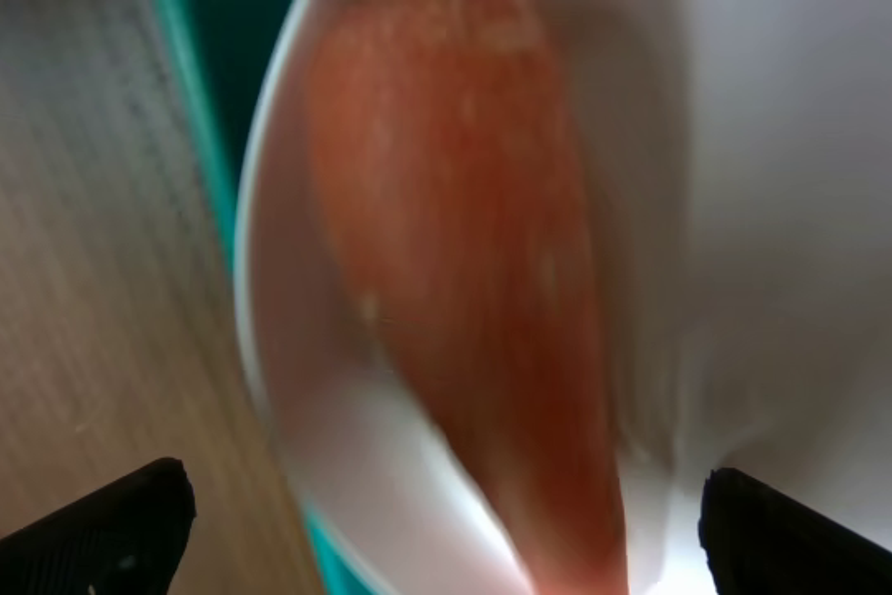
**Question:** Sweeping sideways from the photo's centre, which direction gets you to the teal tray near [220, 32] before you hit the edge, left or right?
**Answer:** left

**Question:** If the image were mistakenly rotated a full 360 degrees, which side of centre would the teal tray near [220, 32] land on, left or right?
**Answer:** left

